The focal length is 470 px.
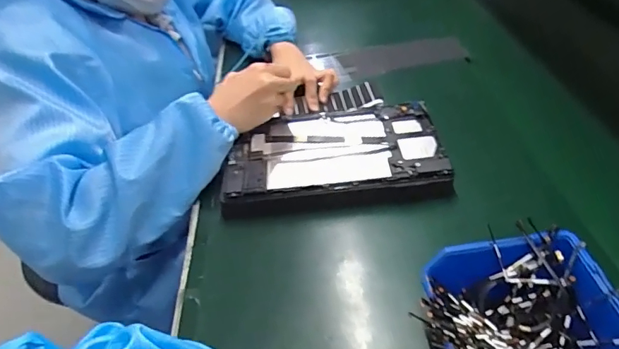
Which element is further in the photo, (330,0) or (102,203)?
(330,0)

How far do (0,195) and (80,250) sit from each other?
8.7 cm

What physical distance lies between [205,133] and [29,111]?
18.3 cm

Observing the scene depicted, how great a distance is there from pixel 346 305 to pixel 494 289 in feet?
0.410

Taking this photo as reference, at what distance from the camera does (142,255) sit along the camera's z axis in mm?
696

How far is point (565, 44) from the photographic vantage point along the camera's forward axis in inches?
51.39

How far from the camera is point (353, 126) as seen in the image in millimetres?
574

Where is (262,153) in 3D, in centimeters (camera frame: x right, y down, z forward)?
(-5.2, -2.3, 54.7)

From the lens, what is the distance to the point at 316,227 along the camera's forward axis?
0.480 meters

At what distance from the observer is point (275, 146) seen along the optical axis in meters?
0.551

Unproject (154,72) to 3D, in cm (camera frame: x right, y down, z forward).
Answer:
(-20.1, -13.2, 65.0)

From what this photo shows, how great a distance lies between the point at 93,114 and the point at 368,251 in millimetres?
343

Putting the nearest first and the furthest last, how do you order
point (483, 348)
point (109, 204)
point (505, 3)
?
point (483, 348) < point (109, 204) < point (505, 3)

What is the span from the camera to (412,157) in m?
0.516

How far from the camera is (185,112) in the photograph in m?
0.520

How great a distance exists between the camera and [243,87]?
1.803 feet

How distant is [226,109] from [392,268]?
268 millimetres

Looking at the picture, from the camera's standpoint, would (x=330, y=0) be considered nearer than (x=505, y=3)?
Yes

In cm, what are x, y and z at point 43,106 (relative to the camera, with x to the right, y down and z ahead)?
(-27.6, -6.9, 52.3)

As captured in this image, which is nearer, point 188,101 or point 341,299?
point 341,299

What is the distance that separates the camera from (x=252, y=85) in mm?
546

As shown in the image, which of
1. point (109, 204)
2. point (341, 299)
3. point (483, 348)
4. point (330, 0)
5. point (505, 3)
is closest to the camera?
point (483, 348)

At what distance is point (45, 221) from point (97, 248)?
0.052 metres
